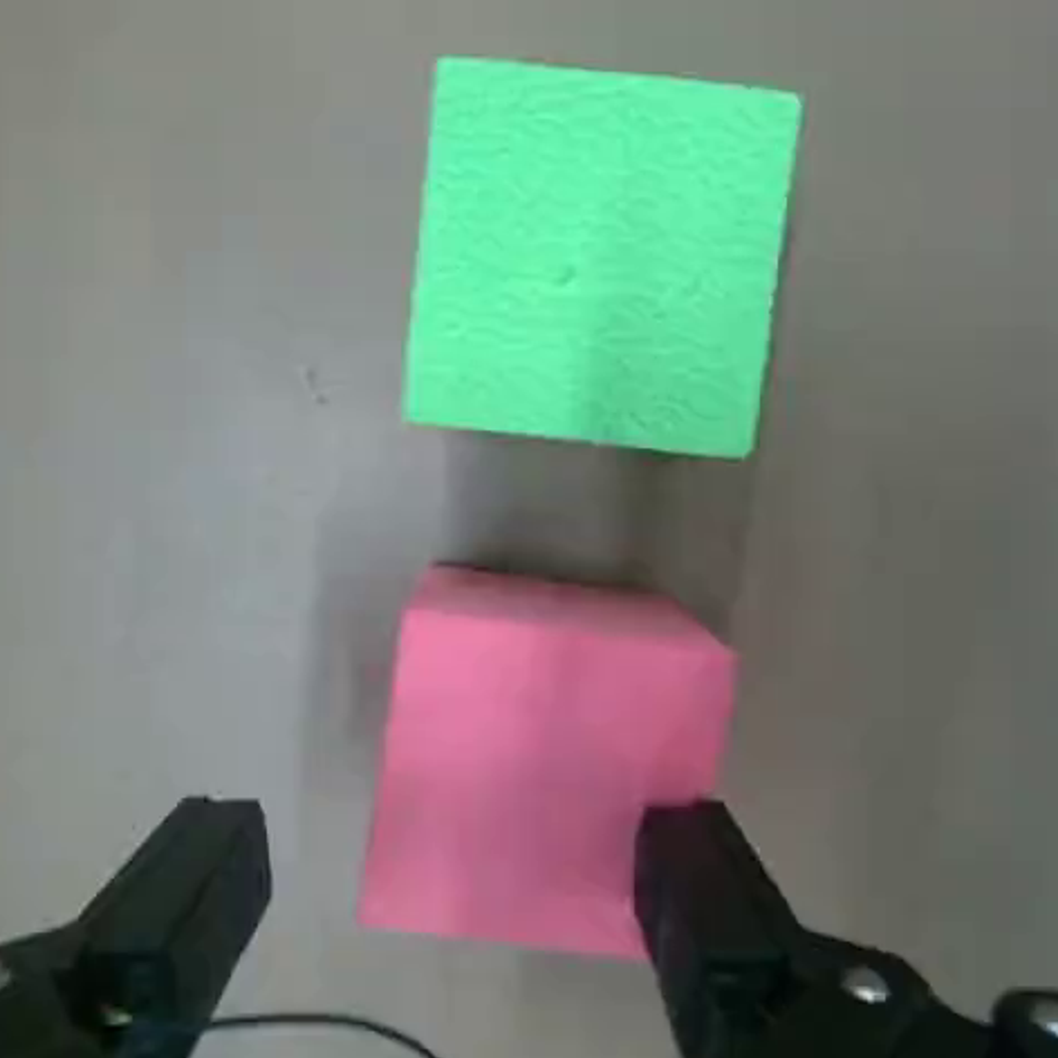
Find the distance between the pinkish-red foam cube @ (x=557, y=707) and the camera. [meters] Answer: 0.139 m
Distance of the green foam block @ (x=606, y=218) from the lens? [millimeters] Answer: 142 mm
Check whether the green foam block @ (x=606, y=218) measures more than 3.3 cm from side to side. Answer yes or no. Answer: yes
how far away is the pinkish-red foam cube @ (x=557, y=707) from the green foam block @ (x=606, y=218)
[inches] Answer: 3.2 in
